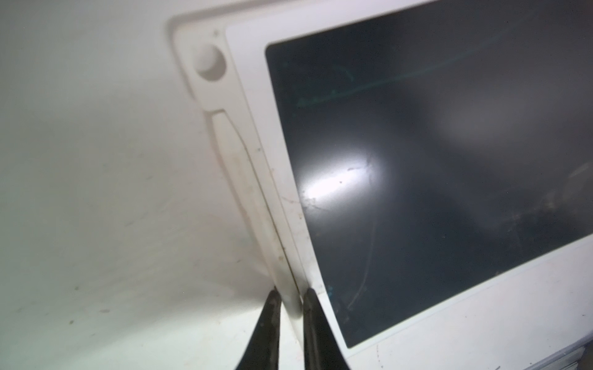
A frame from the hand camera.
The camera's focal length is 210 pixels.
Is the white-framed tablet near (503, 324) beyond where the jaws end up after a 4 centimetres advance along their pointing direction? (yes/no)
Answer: no
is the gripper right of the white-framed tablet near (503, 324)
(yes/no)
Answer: no
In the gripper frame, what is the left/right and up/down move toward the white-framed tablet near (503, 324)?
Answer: right: 15.1 centimetres, down: 6.4 centimetres
